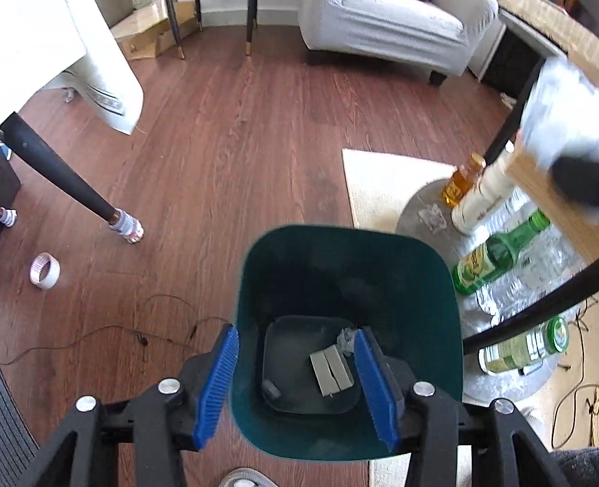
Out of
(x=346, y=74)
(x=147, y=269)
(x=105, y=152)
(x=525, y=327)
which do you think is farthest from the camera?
(x=346, y=74)

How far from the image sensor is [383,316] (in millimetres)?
429

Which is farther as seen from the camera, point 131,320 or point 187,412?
point 131,320

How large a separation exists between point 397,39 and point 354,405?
1.12 meters

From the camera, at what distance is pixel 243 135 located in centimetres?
74.9

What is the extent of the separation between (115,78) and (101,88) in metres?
0.02

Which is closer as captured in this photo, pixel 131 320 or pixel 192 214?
pixel 131 320

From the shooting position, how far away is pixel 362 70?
1.01 meters

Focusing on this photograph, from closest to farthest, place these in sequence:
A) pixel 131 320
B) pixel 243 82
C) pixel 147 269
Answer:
pixel 131 320 < pixel 147 269 < pixel 243 82

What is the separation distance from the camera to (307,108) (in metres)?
0.83

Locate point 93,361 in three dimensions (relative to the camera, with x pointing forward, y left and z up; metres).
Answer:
(0.434, 0.415, -0.232)

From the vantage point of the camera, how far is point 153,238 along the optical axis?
22.74 inches

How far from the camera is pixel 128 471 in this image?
34.1 cm

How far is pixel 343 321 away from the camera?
0.52 metres

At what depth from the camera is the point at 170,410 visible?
0.205 ft

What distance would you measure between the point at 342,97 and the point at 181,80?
1.948 feet

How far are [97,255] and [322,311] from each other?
1.688 feet

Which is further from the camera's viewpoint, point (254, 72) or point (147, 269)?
point (254, 72)

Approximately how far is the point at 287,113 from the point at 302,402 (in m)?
0.76

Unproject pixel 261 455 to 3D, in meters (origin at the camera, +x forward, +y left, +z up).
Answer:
(0.400, 0.065, -0.367)

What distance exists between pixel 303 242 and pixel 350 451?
0.22 meters

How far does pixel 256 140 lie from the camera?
74.1cm

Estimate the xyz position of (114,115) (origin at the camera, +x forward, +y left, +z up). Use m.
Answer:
(0.300, 0.245, 0.176)
